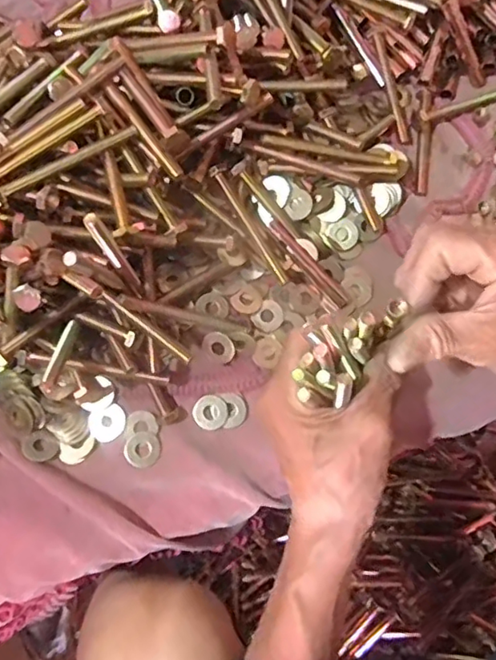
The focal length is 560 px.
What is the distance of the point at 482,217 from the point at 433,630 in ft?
1.544

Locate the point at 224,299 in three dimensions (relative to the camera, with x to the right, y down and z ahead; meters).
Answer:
(-0.018, -0.024, 0.428)

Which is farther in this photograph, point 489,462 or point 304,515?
point 489,462

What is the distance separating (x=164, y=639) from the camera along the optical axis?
0.360m

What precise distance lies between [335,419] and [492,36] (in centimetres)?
36.8

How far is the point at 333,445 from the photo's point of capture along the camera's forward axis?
33.5 cm

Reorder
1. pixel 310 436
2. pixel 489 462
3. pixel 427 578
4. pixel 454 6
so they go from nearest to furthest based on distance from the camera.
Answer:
pixel 310 436
pixel 454 6
pixel 427 578
pixel 489 462

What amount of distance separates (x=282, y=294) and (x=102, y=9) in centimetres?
32.3

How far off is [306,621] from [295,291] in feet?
0.733

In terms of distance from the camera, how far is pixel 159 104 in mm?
397

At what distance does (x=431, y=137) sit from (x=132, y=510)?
1.258 feet

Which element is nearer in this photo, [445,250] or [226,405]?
[445,250]

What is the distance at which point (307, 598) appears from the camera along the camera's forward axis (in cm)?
32.5

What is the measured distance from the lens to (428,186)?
0.467 m

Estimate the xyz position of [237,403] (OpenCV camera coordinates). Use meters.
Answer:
(-0.008, 0.053, 0.412)

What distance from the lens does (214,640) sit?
368mm

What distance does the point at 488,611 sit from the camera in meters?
0.665

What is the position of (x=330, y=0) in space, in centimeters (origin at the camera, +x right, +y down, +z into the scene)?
(7.2, -28.7, 48.0)

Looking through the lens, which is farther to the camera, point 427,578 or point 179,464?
point 427,578

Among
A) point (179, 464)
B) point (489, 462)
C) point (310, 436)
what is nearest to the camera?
point (310, 436)

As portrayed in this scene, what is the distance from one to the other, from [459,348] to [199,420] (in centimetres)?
18.8

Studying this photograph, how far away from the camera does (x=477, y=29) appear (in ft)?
1.571

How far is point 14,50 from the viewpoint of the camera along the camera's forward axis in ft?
1.300
